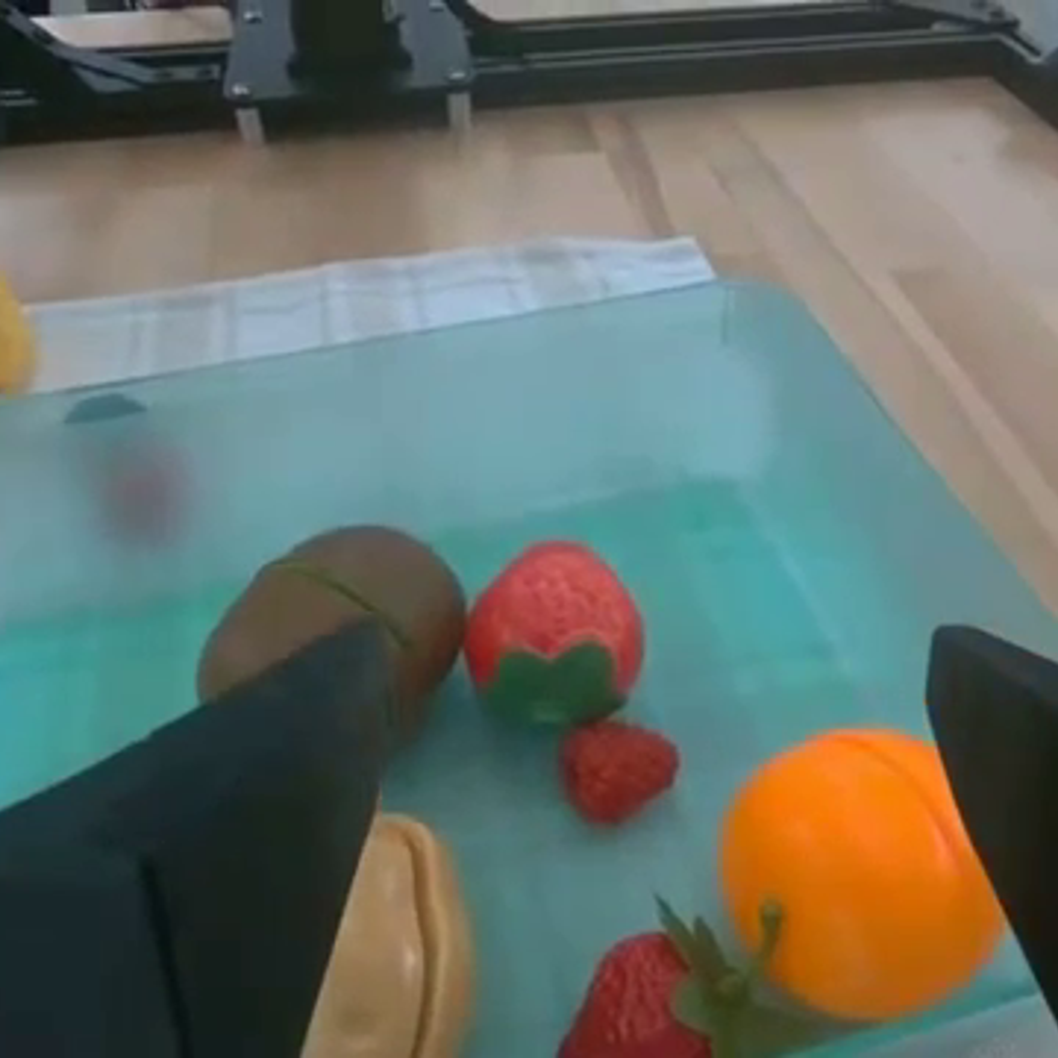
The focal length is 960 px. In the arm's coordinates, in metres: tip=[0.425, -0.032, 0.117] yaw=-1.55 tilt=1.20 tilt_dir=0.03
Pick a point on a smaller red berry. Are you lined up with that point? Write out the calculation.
Smaller red berry: pixel (618, 768)
Spot straight below the gripper: (624, 1018)
Gap right in the picture ≈ 0.001 m
Gap up in the picture ≈ 0.056 m
Picture right, in the arm's axes = (cos(yaw), sin(yaw)) = (cos(-1.55), sin(-1.55)) = (0.021, -1.000)
Picture up, in the arm's axes = (-sin(yaw), cos(yaw)) = (1.000, 0.021)
Move = gap right · picture right + gap up · picture up = 0.001 · (0.021, -1.000) + 0.056 · (1.000, 0.021) = (0.056, 0.000) m
Target = tip + move = (0.425, -0.032) + (0.056, 0.000) = (0.481, -0.032) m
Length of the move = √(0.056² + 0.000²) = 0.056 m
Lined up (within 0.02 m)? 0.056 ≥ 0.02, so no
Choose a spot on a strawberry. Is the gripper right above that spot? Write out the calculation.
Strawberry: pixel (553, 636)
Spot straight below the gripper: (624, 1018)
Gap right in the picture ≈ -0.013 m
Gap up in the picture ≈ 0.073 m
Picture right, in the arm's axes = (cos(yaw), sin(yaw)) = (cos(-1.55), sin(-1.55)) = (0.021, -1.000)
Picture up, in the arm's axes = (-sin(yaw), cos(yaw)) = (1.000, 0.021)
Move = gap right · picture right + gap up · picture up = -0.013 · (0.021, -1.000) + 0.073 · (1.000, 0.021) = (0.073, 0.015) m
Target = tip + move = (0.425, -0.032) + (0.073, 0.015) = (0.498, -0.017) m
Length of the move = √(0.073² + 0.015²) = 0.075 m
Lined up (within 0.02 m)? 0.075 ≥ 0.02, so no
